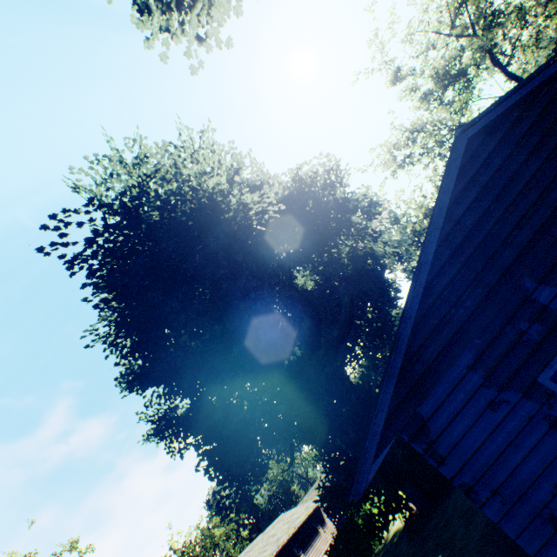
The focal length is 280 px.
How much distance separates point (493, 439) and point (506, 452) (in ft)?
0.71

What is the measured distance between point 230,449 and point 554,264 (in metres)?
17.7

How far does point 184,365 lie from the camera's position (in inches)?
769

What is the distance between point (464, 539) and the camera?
9.57m

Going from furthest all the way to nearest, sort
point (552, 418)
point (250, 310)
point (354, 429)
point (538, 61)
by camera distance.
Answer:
1. point (538, 61)
2. point (354, 429)
3. point (250, 310)
4. point (552, 418)

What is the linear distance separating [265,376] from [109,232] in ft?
42.7

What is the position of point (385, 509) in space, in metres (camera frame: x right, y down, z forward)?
(5.66, 12.16, 14.66)

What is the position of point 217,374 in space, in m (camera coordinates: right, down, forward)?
(-4.02, 6.31, 18.27)

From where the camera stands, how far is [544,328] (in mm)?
4379

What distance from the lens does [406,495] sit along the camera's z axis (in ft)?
50.6

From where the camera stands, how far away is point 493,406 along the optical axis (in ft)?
14.6

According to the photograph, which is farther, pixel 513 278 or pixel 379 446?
pixel 379 446

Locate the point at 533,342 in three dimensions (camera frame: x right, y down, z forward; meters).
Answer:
(4.02, 1.01, 4.40)

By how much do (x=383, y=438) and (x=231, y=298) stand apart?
592 inches

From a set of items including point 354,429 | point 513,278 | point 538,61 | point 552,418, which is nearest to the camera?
point 552,418

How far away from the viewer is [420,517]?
49.3 feet

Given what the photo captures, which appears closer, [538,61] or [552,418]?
[552,418]

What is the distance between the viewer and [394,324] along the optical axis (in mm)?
24000

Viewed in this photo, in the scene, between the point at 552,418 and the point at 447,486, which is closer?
the point at 552,418

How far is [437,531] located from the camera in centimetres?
1194

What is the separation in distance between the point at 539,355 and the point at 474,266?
1656 millimetres

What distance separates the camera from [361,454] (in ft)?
15.2

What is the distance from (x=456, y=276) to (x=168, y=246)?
1534 cm
